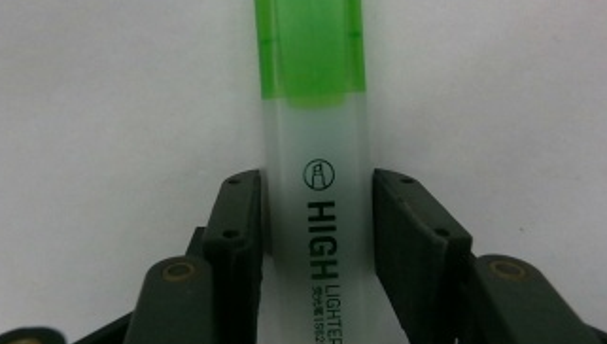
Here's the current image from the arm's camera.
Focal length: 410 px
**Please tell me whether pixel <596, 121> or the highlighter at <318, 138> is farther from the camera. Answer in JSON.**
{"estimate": "pixel <596, 121>"}

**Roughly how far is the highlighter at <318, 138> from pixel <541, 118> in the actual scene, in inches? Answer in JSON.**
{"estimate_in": 3.1}

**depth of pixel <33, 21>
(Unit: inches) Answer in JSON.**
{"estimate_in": 4.4}

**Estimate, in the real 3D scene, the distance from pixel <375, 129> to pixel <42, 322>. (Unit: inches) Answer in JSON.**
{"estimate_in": 4.7}

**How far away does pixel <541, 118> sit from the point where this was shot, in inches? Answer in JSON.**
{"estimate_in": 4.9}

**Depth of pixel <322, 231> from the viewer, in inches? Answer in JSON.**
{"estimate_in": 3.5}

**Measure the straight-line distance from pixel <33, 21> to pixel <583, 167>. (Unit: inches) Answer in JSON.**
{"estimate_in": 6.5}

